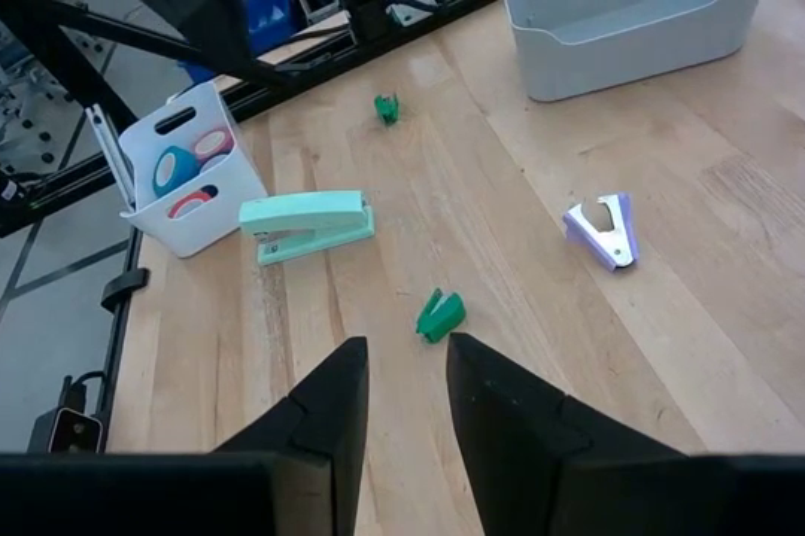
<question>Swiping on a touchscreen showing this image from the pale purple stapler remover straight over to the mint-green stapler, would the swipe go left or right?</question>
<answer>Left</answer>
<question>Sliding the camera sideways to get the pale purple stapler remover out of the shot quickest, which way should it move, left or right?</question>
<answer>Left</answer>
